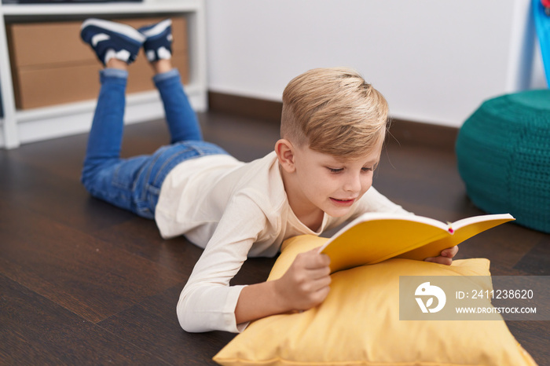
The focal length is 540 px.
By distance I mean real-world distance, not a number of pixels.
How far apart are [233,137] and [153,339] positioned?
1393mm

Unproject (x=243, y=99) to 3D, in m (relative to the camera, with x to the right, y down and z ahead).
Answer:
(-0.15, -0.41, 2.63)

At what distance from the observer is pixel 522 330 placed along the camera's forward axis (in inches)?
35.7

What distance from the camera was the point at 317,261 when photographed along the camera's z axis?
729mm

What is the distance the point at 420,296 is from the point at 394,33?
1.55m

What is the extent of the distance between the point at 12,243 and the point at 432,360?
3.16ft

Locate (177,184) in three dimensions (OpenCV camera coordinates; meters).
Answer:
(-0.22, 0.00, 1.24)

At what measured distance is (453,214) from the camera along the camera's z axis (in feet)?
4.71

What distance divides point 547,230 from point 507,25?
0.85m

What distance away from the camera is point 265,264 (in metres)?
1.14

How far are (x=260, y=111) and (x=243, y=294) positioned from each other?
1.86 metres

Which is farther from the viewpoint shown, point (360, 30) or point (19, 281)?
point (360, 30)

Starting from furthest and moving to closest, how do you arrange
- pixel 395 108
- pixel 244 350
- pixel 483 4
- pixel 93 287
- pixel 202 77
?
pixel 202 77 > pixel 395 108 > pixel 483 4 > pixel 93 287 > pixel 244 350

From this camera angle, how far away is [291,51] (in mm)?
2408

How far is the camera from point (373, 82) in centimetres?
221

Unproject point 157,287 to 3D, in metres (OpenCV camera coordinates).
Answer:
(-0.23, 0.20, 1.04)

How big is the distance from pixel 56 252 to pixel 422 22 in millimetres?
1521

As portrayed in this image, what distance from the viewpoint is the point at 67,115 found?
223cm

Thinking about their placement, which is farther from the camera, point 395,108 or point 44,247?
point 395,108

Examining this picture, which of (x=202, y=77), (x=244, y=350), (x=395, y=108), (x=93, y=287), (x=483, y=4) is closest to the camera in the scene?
(x=244, y=350)

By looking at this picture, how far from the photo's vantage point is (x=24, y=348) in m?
0.84

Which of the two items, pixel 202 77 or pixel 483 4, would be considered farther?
pixel 202 77

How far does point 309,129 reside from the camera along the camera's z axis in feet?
2.70
